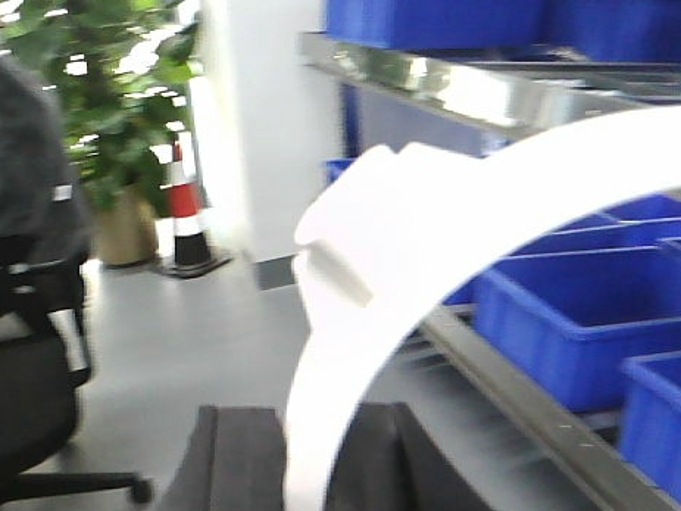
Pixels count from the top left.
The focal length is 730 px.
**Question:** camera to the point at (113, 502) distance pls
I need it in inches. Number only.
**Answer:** 64.0

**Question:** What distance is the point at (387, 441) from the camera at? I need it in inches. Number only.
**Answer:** 3.8

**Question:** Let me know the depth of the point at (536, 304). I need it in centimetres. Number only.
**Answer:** 128.1

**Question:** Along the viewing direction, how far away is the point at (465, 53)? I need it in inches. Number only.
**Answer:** 63.9

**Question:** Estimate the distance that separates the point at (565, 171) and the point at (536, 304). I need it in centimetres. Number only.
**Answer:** 123.3

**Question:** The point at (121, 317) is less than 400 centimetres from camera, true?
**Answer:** Yes

